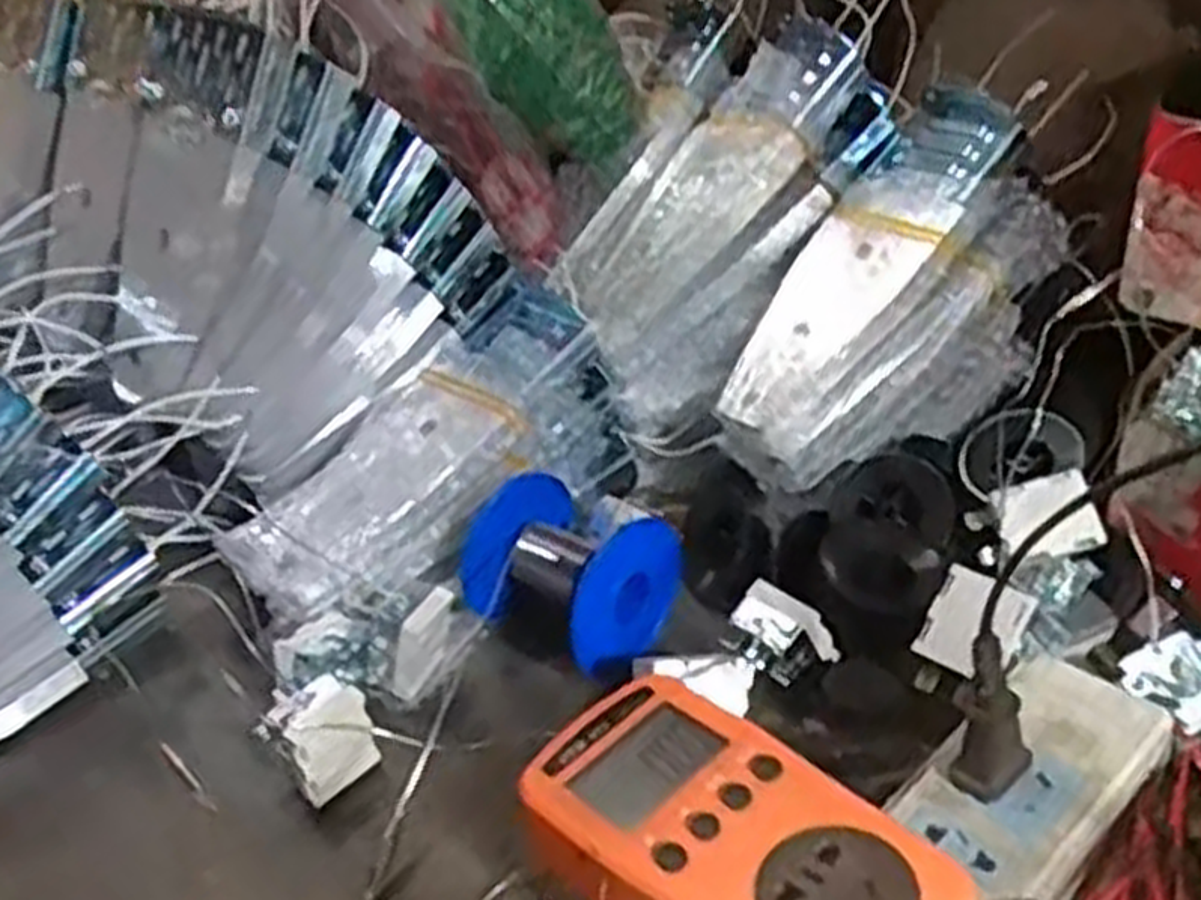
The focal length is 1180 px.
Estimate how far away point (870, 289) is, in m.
0.503
